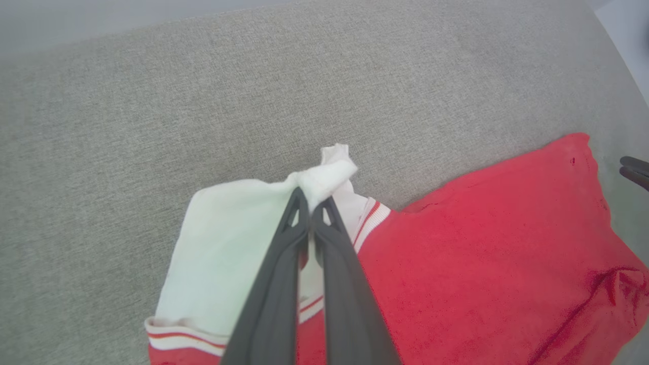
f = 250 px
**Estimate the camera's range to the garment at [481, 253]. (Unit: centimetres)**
~20.6 centimetres

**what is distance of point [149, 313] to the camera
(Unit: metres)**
~0.145 metres

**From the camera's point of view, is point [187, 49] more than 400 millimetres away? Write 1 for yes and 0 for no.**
0

